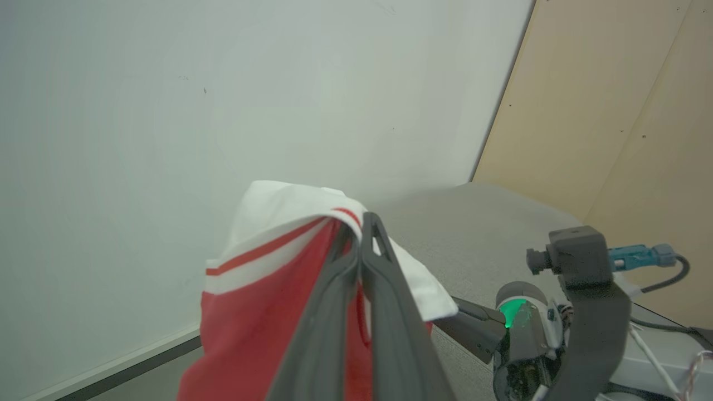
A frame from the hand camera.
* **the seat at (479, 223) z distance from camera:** 76.5 cm.
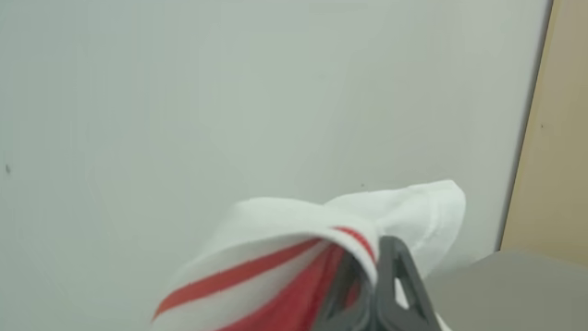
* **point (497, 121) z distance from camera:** 127.2 cm.
